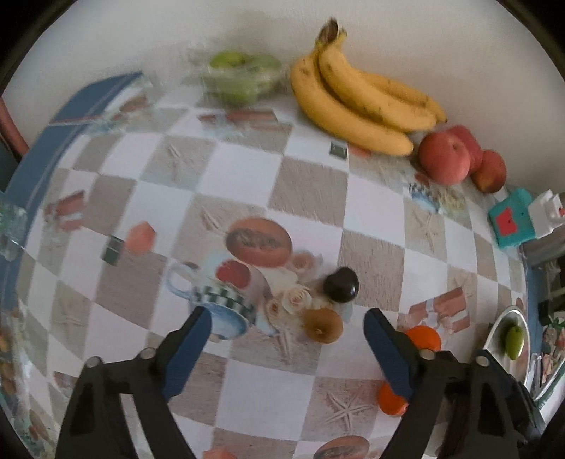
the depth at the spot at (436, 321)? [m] approx. 0.171 meters
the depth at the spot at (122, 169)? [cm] approx. 17.1 centimeters
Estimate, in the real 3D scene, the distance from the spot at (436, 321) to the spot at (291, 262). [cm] approx. 15.9 centimeters
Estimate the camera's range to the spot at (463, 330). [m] approx. 0.172 meters
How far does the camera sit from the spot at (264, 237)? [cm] approx. 17.3 centimeters
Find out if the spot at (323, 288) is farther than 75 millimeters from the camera yep
